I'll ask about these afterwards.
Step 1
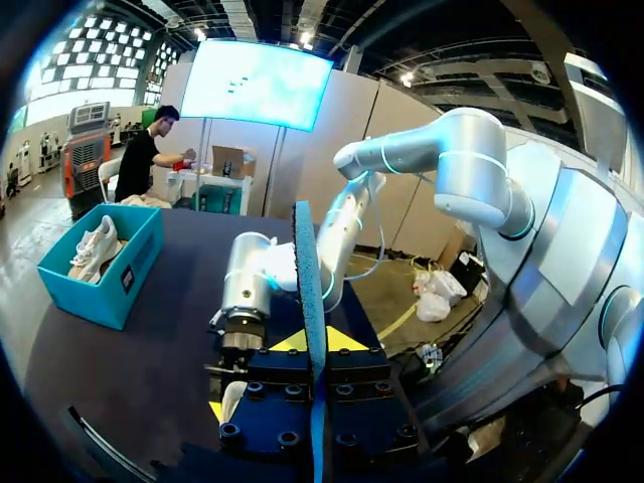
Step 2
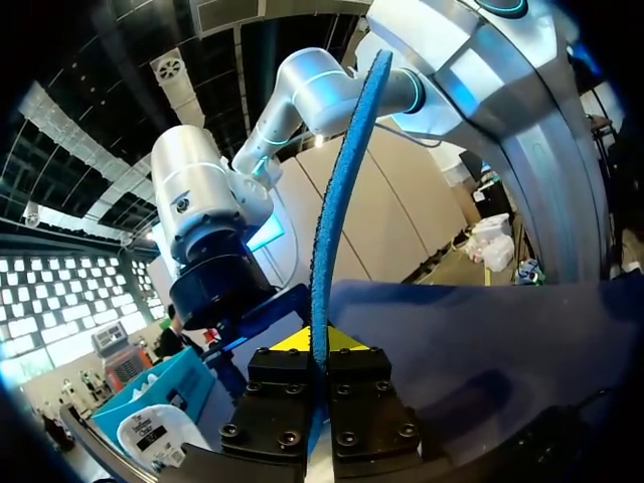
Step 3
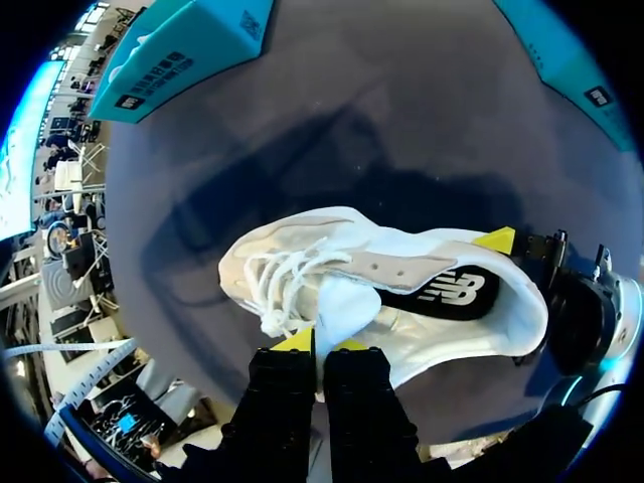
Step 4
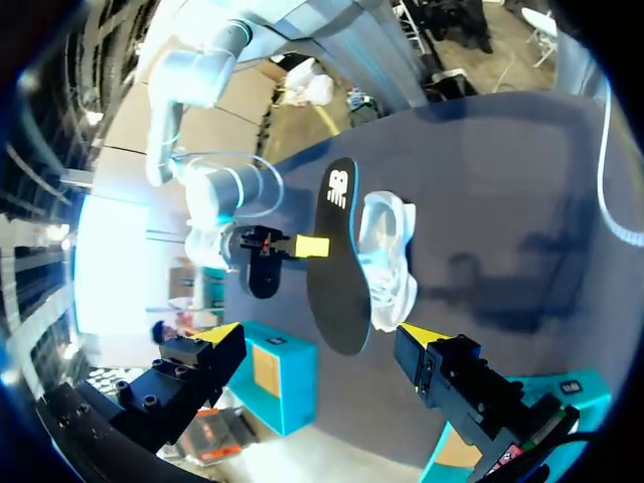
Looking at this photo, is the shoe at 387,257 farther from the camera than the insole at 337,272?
yes
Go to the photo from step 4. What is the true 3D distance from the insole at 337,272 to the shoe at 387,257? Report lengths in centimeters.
13 centimetres
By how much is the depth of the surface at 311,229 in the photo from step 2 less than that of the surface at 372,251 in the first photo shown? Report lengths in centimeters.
48 centimetres
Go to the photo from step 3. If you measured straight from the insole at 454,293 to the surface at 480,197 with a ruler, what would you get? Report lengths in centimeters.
10 centimetres
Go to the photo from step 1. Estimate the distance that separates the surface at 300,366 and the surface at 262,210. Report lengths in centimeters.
214 centimetres
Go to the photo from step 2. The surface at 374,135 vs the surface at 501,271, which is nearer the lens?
the surface at 501,271
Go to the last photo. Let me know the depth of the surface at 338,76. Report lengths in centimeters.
171 centimetres
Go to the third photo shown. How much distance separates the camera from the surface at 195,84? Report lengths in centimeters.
22 centimetres
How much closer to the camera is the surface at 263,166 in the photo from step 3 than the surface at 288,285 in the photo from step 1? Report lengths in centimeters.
17 centimetres
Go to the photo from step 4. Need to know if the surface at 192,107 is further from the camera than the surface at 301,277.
yes
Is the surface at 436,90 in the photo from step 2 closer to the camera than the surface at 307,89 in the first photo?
yes
